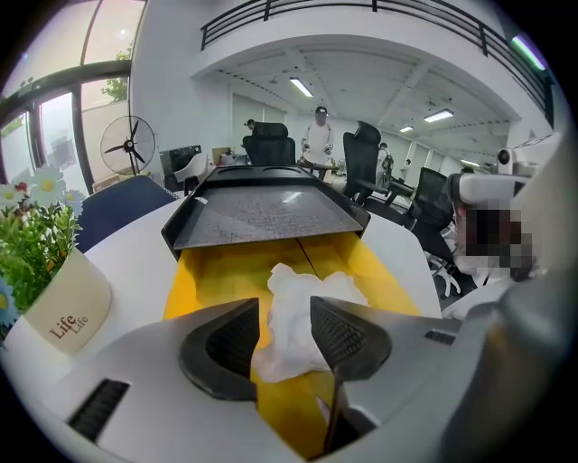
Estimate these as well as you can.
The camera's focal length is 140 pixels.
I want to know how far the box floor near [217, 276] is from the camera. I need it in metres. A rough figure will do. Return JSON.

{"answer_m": 0.15}

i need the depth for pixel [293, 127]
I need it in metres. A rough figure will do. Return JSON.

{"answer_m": 4.65}

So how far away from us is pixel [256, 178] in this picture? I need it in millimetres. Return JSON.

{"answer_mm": 219}

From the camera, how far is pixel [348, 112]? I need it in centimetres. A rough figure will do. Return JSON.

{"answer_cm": 368}

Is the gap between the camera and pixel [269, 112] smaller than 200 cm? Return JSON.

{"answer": false}

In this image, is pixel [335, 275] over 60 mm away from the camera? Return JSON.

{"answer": true}

